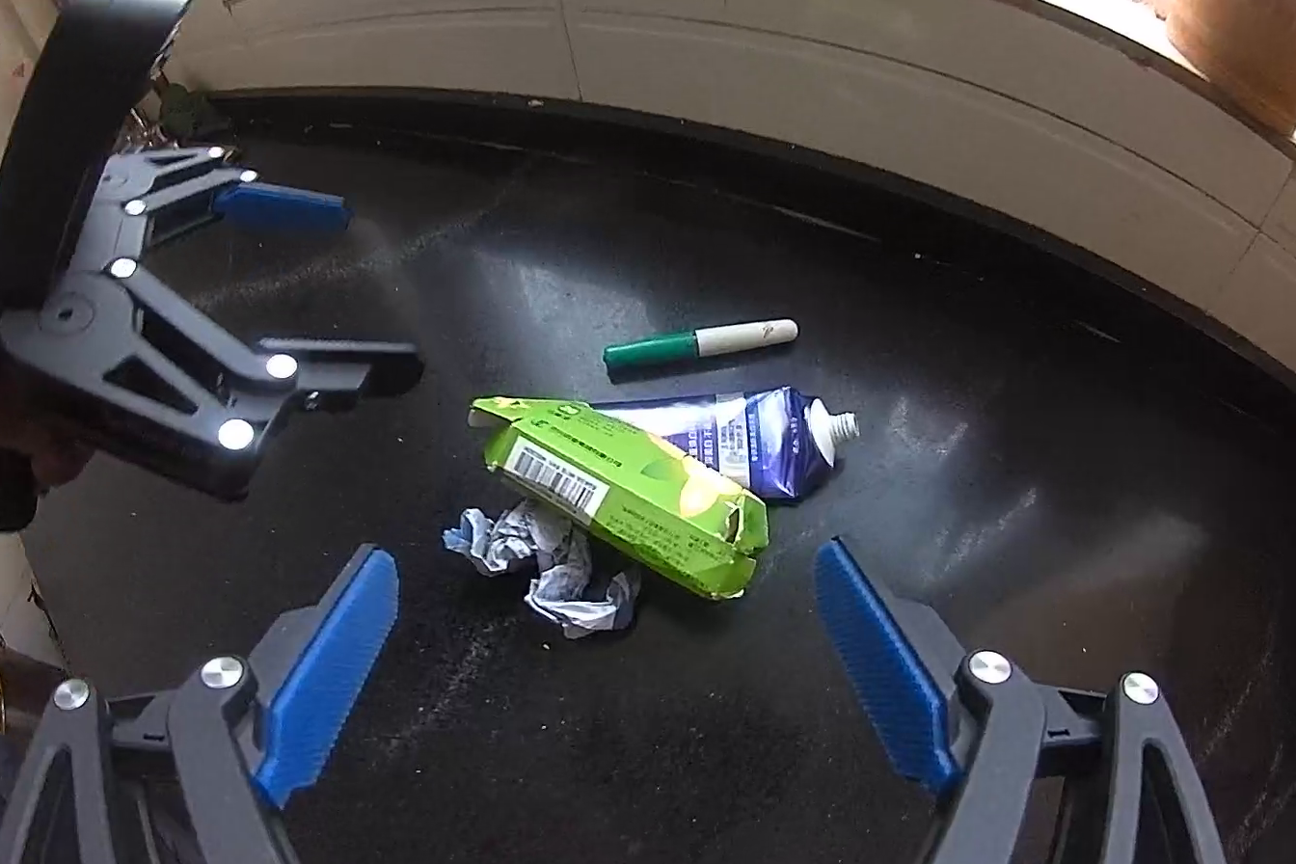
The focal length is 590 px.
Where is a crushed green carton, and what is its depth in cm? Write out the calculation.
Location: (632, 493)
Edges: (478, 398), (757, 564)
Span in pixels = √((757 - 478)² + (564 - 398)²) = 325 px
Physical span ≈ 12.7 cm
Depth = focal length · physical span / span in pixels = 590 · 12.7 / 325 = 23.1 cm
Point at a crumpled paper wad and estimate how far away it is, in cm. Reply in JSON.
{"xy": [546, 555], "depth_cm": 23.2}
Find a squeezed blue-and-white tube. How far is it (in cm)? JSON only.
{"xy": [749, 436], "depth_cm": 26.2}
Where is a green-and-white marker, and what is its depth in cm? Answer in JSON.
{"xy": [700, 341], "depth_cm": 29.6}
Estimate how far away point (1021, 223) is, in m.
0.272
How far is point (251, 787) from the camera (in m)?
0.050
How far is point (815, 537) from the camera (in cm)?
24.5
